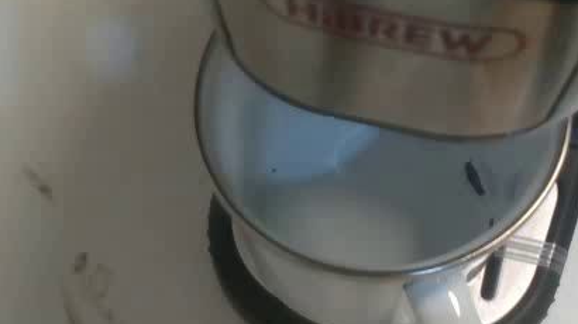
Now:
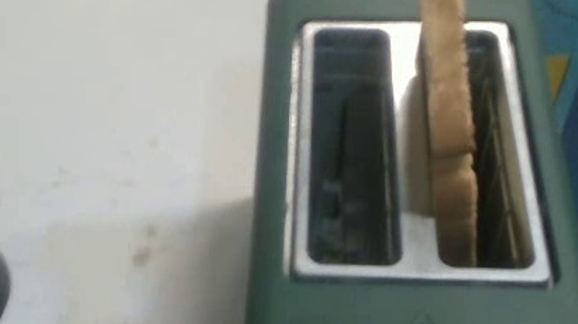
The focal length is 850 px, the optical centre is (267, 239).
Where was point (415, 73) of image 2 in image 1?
out of view
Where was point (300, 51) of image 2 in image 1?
out of view
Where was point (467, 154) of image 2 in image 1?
out of view
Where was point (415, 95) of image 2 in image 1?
out of view
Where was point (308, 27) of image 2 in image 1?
out of view
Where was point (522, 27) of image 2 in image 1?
out of view
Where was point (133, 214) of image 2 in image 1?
out of view
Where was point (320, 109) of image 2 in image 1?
out of view
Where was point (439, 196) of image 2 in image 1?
out of view
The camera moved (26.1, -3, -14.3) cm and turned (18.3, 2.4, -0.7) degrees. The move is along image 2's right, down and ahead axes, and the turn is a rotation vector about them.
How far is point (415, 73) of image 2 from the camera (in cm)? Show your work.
Same point in image 1: out of view, so can't triangulate
Depth ≈ 36.9 cm
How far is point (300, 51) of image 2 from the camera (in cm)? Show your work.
Same point in image 1: out of view, so can't triangulate
Depth ≈ 38.1 cm
